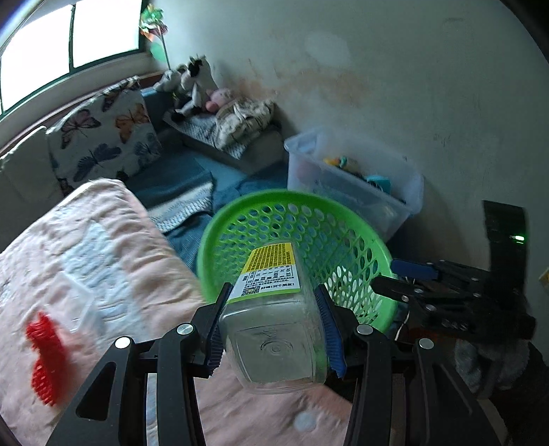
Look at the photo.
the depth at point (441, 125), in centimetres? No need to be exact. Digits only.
52

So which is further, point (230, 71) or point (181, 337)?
point (230, 71)

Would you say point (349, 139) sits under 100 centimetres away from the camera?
Yes

